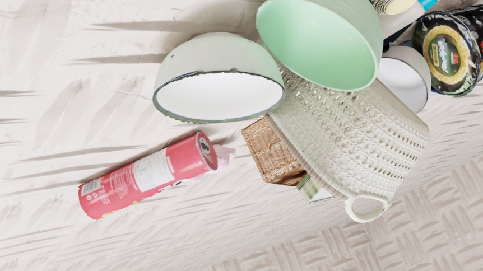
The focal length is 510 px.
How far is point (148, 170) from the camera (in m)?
0.849
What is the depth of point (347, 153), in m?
0.629
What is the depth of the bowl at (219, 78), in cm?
61.3
